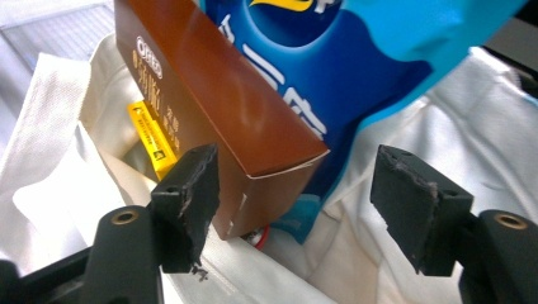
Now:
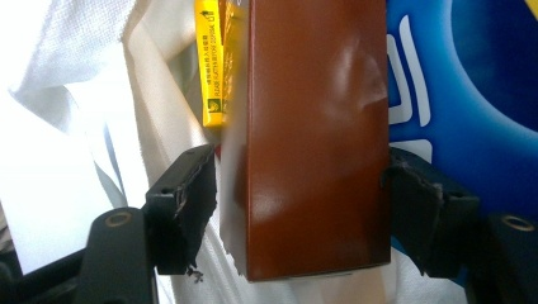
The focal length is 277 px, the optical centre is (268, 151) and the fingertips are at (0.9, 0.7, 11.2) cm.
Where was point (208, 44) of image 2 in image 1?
[144, 123]
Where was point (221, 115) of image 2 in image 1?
[167, 159]
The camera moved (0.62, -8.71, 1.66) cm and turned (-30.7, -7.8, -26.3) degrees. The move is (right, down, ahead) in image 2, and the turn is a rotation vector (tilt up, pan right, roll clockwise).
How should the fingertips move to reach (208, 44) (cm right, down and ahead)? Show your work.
Same point in image 1: (144, 123)
Lens distortion: small
With the camera's turn undone = (144, 123) rotated by (30.7, 7.8, 26.3) degrees = (228, -105)
Shift in y = -105 - 44 = -149 px
Pixels from centre = -105 - 151 = -256 px
Depth = (focal length * move down - pixels from centre * move ahead) / shift = (277 * (-8.71) - (-256) * 1.66) / (-149) = (-2412.67 - (-424.96)) / (-149) = -1987.71 / (-149) = 13.3 cm
Right of the camera = (x - centre x) * depth / focal length = (208 - 268) * 13.3 / 277 = -2.9 cm
Down from the camera = (y - centre y) * depth / focal length = (44 - 151) * 13.3 / 277 = -5.1 cm
From the fingertips = (right, down, depth) - fingertips = (-2.9, -5.1, 13.3) - (0.9, 0.7, 11.2) = (-3.8, -5.8, 2.1) cm
Is that point where the fingertips would close? no
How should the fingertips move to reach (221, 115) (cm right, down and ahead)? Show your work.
Same point in image 1: (167, 159)
Lens distortion: small
With the camera's turn undone = (167, 159) rotated by (30.7, 7.8, 26.3) degrees = (238, -41)
Shift in y = -41 - 115 = -156 px
Pixels from centre = -41 - 151 = -192 px
Depth = (focal length * move down - pixels from centre * move ahead) / shift = (277 * (-8.71) - (-192) * 1.66) / (-156) = (-2412.67 - (-318.72)) / (-156) = -2093.95 / (-156) = 13.4 cm
Right of the camera = (x - centre x) * depth / focal length = (221 - 268) * 13.4 / 277 = -2.3 cm
Down from the camera = (y - centre y) * depth / focal length = (115 - 151) * 13.4 / 277 = -1.7 cm
From the fingertips = (right, down, depth) - fingertips = (-2.3, -1.7, 13.4) - (0.9, 0.7, 11.2) = (-3.2, -2.4, 2.2) cm
Is that point where the fingertips would close? no
